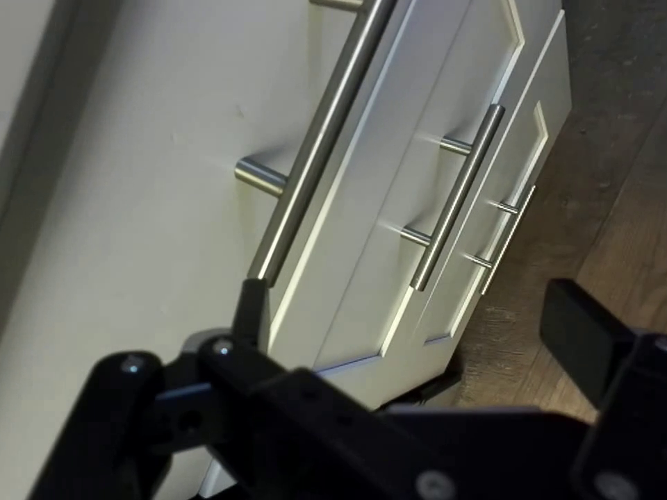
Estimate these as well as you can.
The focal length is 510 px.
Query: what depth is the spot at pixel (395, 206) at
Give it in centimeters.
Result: ~37.5 cm.
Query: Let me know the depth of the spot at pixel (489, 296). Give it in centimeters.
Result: ~90.9 cm.
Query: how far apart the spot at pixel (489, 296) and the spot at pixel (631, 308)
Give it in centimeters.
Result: ~21.3 cm.
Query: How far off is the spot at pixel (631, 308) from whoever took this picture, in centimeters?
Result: ~81.2 cm.
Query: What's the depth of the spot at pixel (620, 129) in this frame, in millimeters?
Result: ~842 mm.
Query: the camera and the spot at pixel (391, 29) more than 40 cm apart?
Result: No.
